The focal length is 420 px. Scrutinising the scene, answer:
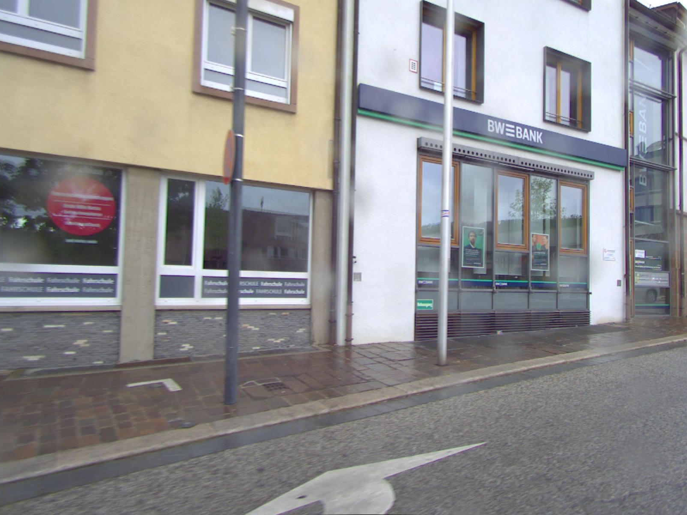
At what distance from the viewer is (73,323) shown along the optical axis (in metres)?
6.48

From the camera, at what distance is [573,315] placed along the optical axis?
10.6 metres

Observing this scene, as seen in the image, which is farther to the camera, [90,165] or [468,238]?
[468,238]

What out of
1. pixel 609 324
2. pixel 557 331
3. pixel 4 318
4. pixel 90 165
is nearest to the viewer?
pixel 4 318

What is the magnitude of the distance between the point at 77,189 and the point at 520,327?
349 inches

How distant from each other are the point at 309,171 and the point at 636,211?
1102cm

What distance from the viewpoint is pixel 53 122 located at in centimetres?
635

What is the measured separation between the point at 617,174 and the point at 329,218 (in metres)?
8.48

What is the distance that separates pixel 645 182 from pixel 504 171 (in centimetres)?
687

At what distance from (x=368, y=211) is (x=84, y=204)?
4.62 metres

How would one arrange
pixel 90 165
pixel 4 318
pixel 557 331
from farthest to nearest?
pixel 557 331, pixel 90 165, pixel 4 318

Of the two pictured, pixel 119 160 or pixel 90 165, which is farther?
pixel 90 165

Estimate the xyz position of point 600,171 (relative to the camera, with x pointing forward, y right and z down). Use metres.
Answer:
(10.86, 6.85, -2.19)

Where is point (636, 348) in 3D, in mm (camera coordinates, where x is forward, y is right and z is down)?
(7352, 5317, 1583)

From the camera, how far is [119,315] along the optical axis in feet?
21.8

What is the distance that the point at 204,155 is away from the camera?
7136 millimetres

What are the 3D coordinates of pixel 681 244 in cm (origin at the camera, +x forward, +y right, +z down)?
(1340, 1124, -42)

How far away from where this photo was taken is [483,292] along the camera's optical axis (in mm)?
9212

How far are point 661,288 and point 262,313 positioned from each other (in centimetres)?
1314

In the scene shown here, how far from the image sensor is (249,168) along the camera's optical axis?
7446 mm

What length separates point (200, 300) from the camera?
7.26 m

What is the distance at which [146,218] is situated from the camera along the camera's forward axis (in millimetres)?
6822

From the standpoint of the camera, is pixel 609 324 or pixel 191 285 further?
pixel 609 324
